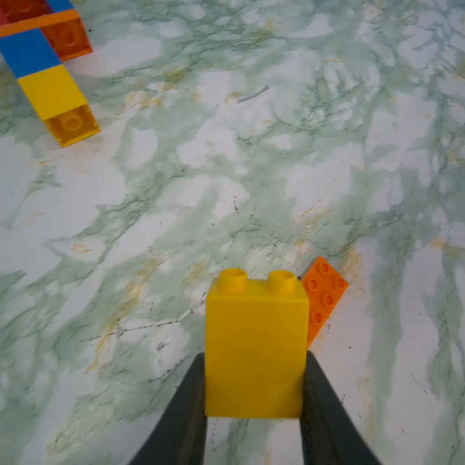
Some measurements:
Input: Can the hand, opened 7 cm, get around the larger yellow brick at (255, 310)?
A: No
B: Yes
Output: B
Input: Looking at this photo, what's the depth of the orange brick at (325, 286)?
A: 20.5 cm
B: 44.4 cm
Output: A
